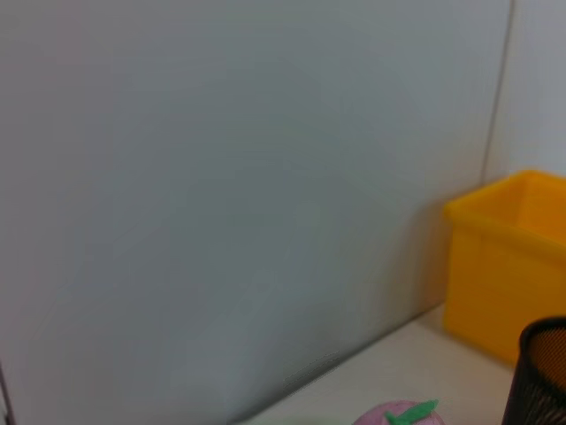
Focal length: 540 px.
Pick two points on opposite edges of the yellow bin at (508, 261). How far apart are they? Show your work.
Actual size ≈ 15.2 cm
Opposite edges: (504, 179), (504, 361)
Apparent size = 361 - 179 = 182 px
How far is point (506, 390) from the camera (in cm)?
40.3
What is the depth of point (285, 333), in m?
0.380
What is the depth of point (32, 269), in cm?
25.0
